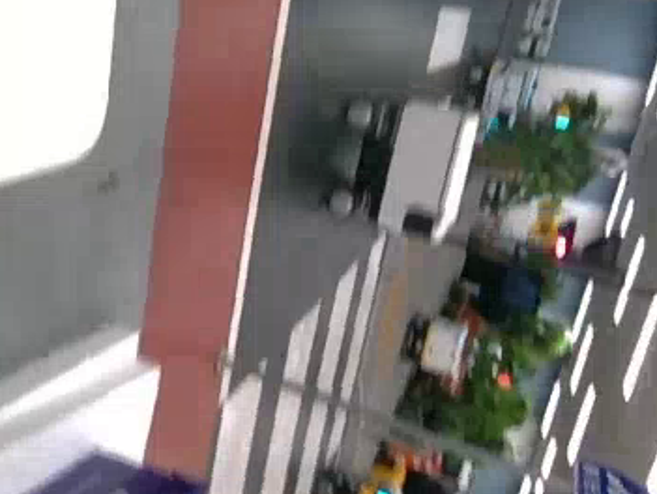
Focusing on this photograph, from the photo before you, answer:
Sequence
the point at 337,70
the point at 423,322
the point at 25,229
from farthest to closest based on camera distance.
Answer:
the point at 423,322
the point at 337,70
the point at 25,229

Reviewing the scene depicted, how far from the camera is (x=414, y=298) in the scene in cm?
924.8

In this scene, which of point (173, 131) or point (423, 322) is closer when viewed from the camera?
point (173, 131)

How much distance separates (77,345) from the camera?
2098 mm

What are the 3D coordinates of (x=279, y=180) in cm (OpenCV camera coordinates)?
(-23.6, -31.9, 350.3)

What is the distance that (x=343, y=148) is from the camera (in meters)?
4.49

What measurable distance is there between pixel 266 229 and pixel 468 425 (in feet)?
25.83

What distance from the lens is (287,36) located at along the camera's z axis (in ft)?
10.16

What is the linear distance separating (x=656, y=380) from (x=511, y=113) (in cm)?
355.1

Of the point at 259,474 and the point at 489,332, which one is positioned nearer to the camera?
the point at 259,474

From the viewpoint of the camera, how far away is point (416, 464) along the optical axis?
9285 mm

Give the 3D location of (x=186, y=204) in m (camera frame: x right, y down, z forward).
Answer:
(-0.506, -0.151, 2.580)

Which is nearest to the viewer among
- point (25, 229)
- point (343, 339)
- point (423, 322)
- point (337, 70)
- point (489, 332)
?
point (25, 229)

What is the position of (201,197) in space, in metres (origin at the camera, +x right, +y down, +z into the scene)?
(-0.472, -0.185, 2.691)

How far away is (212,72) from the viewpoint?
98.00 inches

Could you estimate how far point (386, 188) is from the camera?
4.38 meters

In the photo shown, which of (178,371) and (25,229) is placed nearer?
(25,229)

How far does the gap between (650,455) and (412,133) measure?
14.542 feet

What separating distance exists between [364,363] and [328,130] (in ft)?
11.97

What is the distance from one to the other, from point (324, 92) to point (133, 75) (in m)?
1.92

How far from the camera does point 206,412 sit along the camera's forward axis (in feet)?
11.23

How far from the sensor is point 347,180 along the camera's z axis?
479.5 centimetres

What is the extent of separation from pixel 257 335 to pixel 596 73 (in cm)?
1166.9
